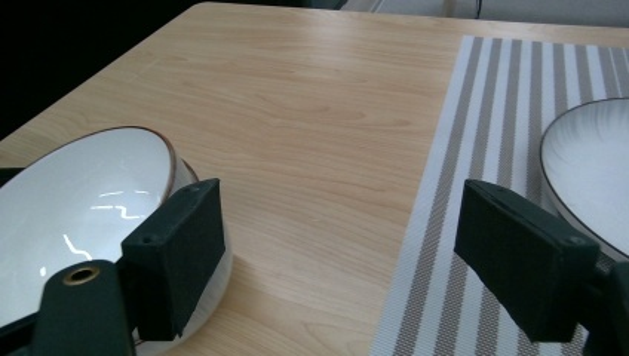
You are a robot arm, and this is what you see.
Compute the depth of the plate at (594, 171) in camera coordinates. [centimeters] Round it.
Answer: Approximately 26 cm
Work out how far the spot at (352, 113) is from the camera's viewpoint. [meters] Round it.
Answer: Approximately 0.36 m
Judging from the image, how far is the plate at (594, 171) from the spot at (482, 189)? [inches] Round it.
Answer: Approximately 10 in
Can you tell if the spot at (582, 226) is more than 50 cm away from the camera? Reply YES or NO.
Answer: NO
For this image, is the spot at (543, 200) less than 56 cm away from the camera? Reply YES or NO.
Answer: YES
